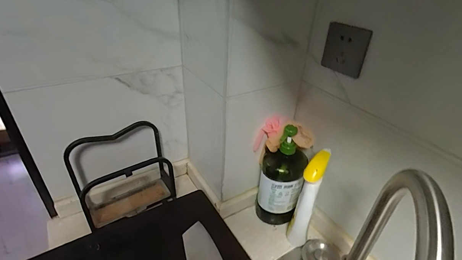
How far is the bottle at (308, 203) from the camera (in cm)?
57.9
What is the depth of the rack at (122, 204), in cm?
61.9
